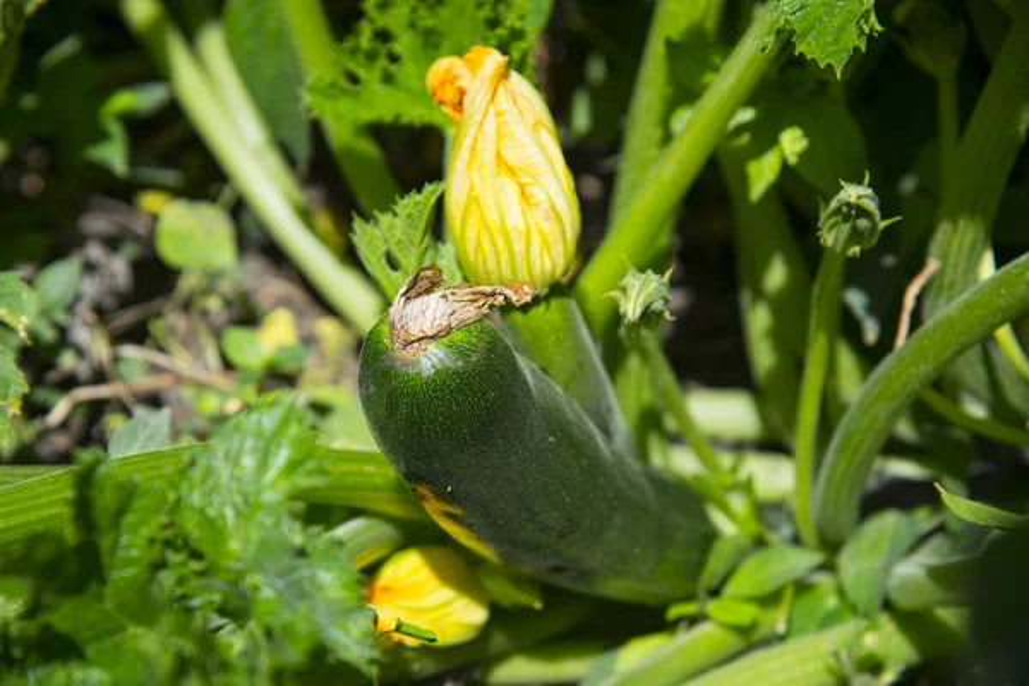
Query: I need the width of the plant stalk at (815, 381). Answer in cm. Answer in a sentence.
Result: The true width of the plant stalk at (815, 381) is 0.9 centimeters.
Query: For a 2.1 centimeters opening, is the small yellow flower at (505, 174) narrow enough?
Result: No.
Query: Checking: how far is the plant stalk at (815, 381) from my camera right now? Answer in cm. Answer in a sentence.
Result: Measured from the camera, the plant stalk at (815, 381) is 69.6 centimeters away.
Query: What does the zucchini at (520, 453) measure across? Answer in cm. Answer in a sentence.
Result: The estimated width of the zucchini at (520, 453) is 6.5 centimeters.
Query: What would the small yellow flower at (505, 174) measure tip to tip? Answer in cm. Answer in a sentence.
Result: From one end to the other, the small yellow flower at (505, 174) is roughly 8.8 centimeters.
